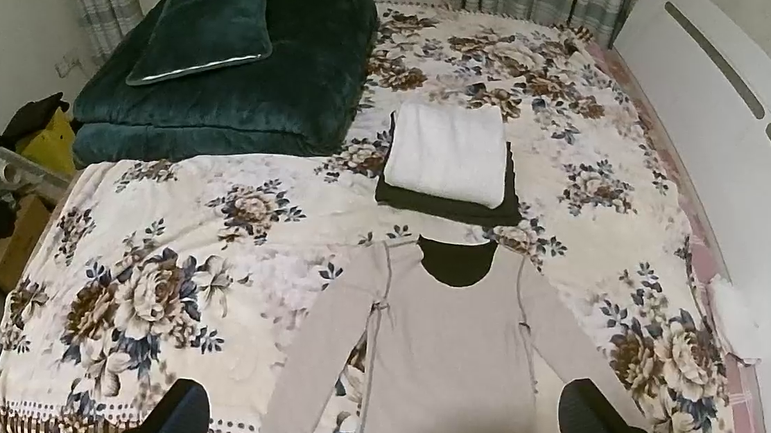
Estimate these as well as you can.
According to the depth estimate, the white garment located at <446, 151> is 84.1 cm from the camera.
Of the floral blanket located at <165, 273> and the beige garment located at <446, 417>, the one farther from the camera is the floral blanket.
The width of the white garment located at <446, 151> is 23.9 cm.
